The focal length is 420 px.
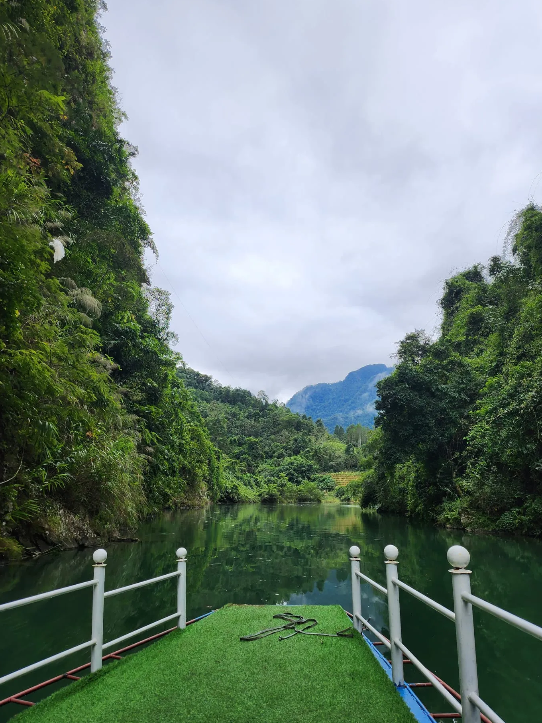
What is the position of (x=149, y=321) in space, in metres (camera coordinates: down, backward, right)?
(-1.51, -15.92, -4.63)

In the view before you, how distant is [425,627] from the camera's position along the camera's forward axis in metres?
4.88

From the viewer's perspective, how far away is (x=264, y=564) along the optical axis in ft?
28.6

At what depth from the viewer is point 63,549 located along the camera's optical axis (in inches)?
310

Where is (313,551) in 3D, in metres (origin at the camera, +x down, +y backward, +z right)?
(4.80, -10.49, 1.09)

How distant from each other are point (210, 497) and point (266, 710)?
26401mm

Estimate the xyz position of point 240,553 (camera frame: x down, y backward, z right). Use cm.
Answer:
(463, -1002, -74)

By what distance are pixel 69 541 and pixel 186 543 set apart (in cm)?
329

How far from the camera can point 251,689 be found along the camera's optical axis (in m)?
2.39

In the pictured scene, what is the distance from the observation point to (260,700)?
7.37 feet

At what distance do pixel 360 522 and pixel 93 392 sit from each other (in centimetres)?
1421

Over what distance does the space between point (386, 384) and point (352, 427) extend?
60.9 meters

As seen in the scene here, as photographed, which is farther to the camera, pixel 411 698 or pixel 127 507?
pixel 127 507

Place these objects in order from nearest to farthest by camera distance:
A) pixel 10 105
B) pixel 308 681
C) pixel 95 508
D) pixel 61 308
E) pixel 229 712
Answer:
pixel 229 712 < pixel 308 681 < pixel 10 105 < pixel 61 308 < pixel 95 508

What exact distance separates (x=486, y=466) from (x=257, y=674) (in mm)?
11728

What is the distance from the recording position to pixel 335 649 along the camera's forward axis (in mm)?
3075

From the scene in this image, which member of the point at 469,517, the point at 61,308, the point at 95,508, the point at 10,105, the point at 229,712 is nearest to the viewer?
the point at 229,712

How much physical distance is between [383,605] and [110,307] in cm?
1060

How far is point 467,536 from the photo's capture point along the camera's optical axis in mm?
12140

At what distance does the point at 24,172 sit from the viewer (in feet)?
23.0

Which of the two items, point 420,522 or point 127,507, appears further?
point 420,522

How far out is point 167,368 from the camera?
48.9 ft

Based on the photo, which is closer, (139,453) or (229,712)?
(229,712)
